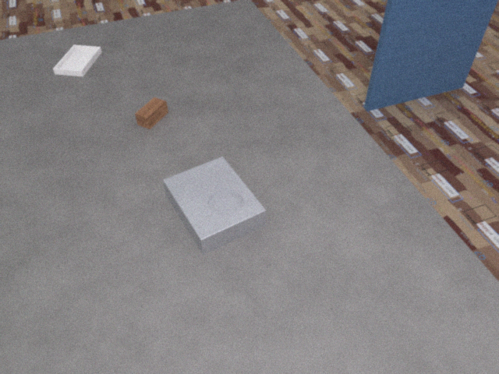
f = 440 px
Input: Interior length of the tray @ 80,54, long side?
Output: approximately 3.1 inches
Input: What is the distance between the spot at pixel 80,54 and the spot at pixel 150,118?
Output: approximately 10.5 inches
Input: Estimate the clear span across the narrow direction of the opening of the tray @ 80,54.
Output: approximately 1.8 inches
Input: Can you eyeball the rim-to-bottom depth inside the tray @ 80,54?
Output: approximately 0.3 inches
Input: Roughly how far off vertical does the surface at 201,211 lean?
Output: approximately 90 deg
